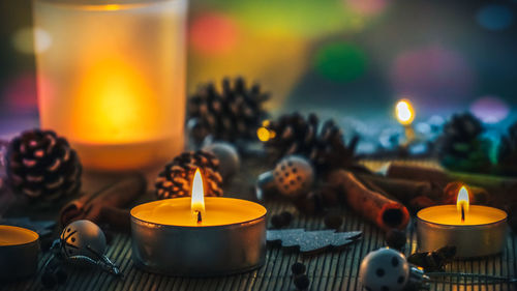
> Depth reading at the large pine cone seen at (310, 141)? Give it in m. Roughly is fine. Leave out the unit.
0.50
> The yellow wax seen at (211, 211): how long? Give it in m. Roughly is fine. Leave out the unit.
0.04
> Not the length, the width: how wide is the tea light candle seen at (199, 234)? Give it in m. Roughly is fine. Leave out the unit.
0.04
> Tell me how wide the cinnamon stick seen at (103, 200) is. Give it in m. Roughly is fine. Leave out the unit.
0.01
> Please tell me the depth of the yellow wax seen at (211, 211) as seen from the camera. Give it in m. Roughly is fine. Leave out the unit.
0.40
